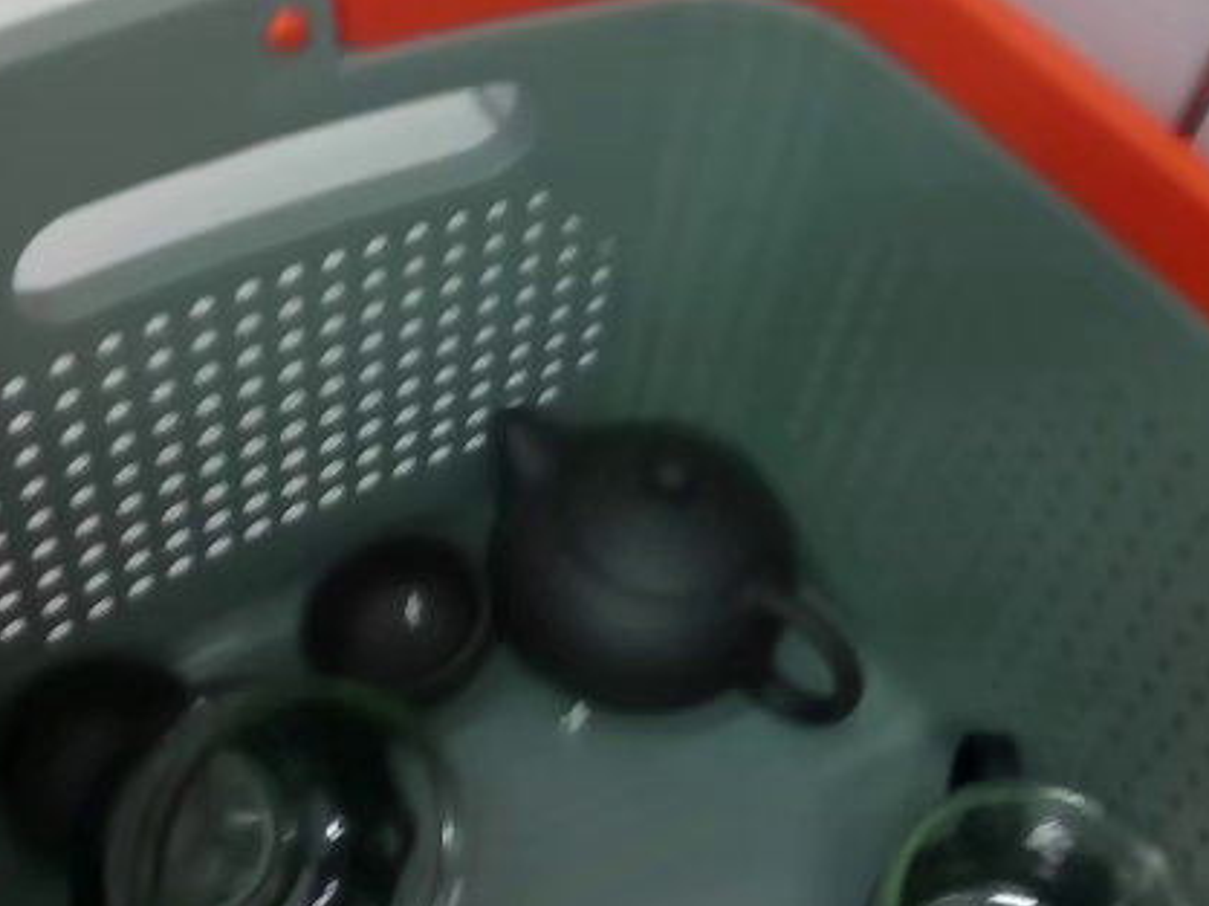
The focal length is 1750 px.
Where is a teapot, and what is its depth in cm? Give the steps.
Position in the image: (652, 565)
Opposite edges: (488, 556), (800, 572)
Size in the image = √((800 - 488)² + (572 - 556)²) = 312 px
True size ≈ 8.4 cm
Distance from the camera = focal length · true size / size in the image = 1750 · 8.4 / 312 = 47.1 cm
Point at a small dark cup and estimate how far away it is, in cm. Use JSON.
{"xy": [400, 609], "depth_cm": 44.5}
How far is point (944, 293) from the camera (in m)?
0.425
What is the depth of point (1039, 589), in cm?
43.8
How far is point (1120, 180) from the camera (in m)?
0.375
